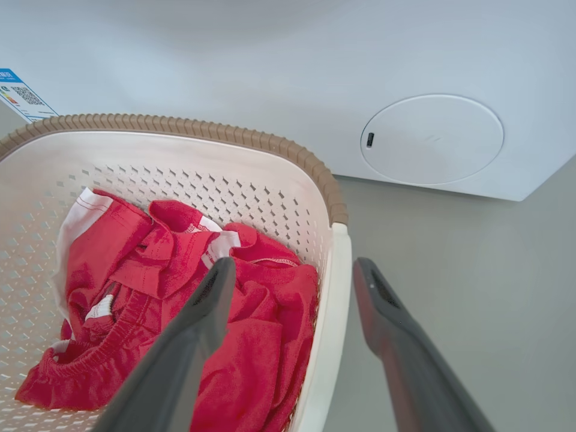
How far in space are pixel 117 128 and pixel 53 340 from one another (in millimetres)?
189

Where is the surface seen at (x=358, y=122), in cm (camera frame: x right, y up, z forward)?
(5.6, 7.3, 24.3)

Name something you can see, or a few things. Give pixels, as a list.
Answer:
- round cover (432, 138)

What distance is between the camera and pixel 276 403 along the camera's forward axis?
177mm

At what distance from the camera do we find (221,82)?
9.33 inches

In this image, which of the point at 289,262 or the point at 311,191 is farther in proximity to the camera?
the point at 289,262

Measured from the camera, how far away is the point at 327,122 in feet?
0.817

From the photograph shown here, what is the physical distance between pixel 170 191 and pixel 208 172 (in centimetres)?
5.8

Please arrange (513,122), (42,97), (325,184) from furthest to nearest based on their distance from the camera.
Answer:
(42,97), (513,122), (325,184)

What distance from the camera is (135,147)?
217mm

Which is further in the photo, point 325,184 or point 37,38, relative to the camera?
point 37,38

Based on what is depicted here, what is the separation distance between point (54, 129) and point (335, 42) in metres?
0.212

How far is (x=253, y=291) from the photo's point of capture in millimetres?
220

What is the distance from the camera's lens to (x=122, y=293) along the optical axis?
9.83 inches

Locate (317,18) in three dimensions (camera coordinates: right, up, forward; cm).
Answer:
(1.7, 11.4, 18.2)

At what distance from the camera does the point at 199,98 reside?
256mm

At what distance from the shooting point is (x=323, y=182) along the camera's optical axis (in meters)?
0.149

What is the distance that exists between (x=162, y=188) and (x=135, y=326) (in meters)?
0.115
